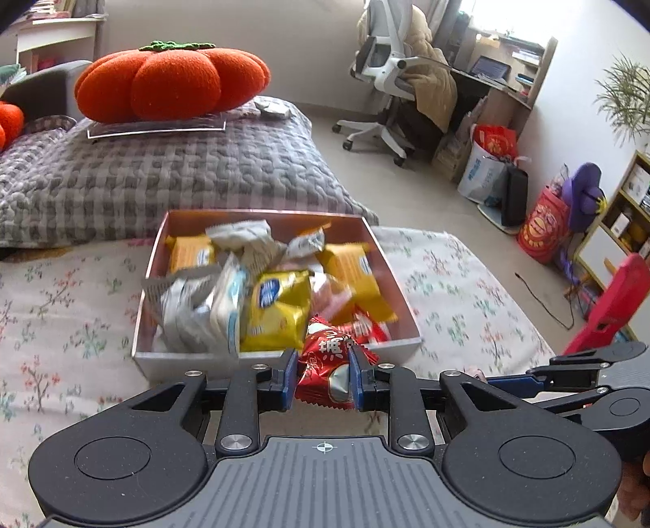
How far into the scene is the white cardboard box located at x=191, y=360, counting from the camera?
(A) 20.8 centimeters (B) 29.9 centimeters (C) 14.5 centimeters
(A)
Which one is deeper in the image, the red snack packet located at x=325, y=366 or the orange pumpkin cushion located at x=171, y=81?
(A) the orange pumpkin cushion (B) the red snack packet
(A)
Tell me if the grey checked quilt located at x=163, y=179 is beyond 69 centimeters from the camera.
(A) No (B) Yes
(A)
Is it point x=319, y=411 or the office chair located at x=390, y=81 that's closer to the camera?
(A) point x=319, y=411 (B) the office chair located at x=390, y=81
(A)
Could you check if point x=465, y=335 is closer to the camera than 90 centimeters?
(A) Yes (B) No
(A)
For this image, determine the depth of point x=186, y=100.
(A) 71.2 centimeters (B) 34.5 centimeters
(B)
